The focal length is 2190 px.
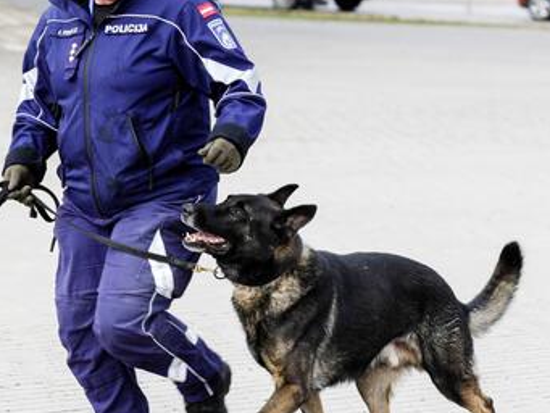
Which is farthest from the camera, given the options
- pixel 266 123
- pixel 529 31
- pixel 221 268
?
pixel 529 31

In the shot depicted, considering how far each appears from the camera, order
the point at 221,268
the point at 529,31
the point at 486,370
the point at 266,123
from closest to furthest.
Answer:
the point at 221,268, the point at 486,370, the point at 266,123, the point at 529,31

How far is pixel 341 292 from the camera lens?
20.6 feet

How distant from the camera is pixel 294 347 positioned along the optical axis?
615 cm

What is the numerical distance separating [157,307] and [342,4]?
3432 cm

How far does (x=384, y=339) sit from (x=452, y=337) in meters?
0.24

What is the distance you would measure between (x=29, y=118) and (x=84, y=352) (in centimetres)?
72

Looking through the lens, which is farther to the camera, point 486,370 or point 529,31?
point 529,31

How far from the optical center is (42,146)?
654cm

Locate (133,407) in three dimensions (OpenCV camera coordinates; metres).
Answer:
(-0.42, 0.59, 6.45)

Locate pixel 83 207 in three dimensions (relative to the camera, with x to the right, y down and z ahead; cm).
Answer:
(-56, 0, 638)

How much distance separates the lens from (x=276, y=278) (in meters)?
6.13

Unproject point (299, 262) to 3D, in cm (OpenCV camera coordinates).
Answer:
(7, 16, 619)

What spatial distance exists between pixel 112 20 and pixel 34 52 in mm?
310

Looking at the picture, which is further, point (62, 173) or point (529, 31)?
point (529, 31)

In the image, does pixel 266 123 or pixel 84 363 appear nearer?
pixel 84 363

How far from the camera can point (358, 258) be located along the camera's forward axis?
6512mm

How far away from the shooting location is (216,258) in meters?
6.03

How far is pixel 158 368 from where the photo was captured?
20.8ft

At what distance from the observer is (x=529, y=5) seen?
3930cm

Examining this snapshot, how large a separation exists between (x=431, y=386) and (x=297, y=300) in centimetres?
200

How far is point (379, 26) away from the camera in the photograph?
3421 cm

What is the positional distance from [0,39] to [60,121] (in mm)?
18422
